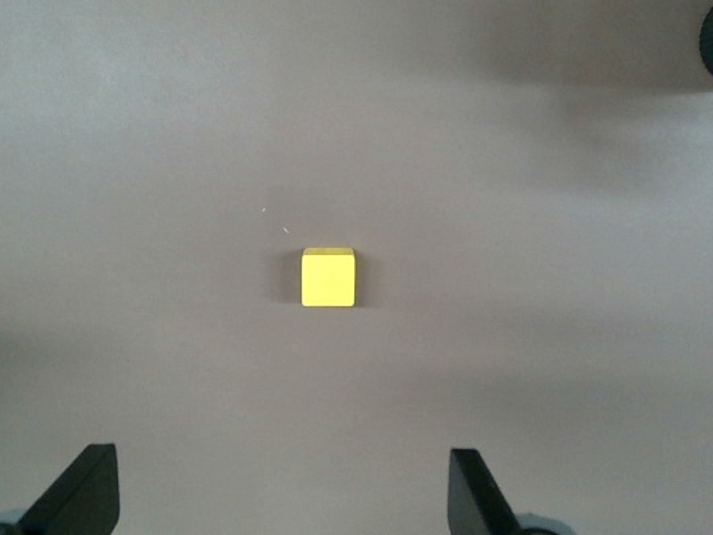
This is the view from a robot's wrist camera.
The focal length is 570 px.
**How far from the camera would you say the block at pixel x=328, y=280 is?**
52.5 cm or so.

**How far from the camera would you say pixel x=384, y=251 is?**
58.1 cm or so.

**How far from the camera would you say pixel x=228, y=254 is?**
57.5 cm or so.

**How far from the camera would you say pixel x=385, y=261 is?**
58.3 cm or so.

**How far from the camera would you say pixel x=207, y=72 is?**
54.2 cm or so.

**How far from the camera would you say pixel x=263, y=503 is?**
62.7 cm or so.

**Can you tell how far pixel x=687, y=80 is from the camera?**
It's about 56.3 cm away.

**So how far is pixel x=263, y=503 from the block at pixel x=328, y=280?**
My estimate is 28.2 cm.

